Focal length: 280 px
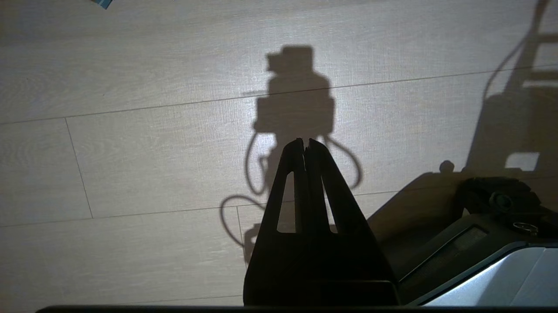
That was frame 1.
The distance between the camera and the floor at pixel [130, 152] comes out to 515 millimeters.
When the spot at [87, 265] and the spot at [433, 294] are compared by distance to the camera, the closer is the spot at [433, 294].
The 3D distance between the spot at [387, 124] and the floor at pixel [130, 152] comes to 462 millimeters.
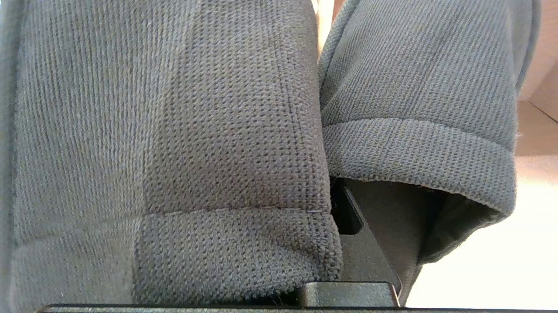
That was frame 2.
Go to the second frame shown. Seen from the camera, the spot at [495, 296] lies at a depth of 721 millimeters.
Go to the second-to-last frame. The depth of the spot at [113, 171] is 526 millimeters.
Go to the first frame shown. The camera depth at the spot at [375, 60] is 468 millimeters.
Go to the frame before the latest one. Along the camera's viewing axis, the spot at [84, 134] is 511 millimeters out.
